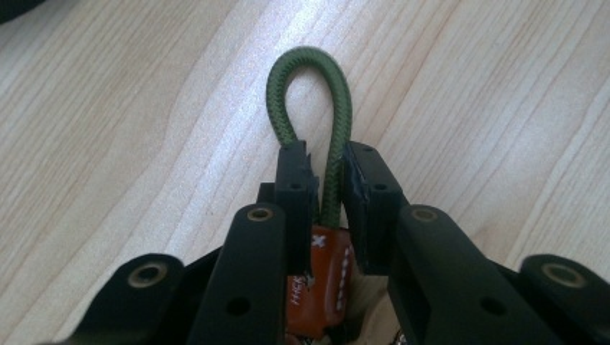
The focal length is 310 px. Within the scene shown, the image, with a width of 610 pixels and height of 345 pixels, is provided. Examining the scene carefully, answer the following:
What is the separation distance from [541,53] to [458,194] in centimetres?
6.7

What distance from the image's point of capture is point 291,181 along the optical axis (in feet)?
0.27

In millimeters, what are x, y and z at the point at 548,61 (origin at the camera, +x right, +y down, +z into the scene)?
(99, -46, 126)

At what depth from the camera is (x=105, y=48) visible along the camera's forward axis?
120 mm

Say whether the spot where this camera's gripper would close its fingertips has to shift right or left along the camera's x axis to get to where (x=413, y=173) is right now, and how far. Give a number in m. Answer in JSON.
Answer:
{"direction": "right", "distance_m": 0.033}

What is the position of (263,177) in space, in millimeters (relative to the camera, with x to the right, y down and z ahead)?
(-16, 2, 122)

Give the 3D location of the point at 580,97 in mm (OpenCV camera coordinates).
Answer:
(112, -31, 126)

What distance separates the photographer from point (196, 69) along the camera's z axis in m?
0.12

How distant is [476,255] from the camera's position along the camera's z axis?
0.204ft

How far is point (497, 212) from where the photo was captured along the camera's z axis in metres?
0.12

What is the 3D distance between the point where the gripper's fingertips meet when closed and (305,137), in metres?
0.02

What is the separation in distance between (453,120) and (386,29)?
0.04 m

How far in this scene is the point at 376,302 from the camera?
0.12m

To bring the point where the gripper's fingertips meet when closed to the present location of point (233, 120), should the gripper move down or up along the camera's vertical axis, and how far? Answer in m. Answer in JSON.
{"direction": "up", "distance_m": 0.023}

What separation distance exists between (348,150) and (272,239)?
1.69 inches

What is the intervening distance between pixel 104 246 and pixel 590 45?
8.27 inches

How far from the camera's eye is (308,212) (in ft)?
0.26

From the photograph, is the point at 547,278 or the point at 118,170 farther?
the point at 118,170

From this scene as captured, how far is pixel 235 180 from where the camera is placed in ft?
0.40

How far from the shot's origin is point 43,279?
0.12 m

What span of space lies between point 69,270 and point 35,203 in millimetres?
29

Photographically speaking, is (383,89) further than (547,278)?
Yes

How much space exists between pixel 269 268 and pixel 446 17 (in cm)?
12.2

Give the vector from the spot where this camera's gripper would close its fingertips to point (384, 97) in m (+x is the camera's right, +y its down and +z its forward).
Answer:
(0.022, -0.032, 0.012)
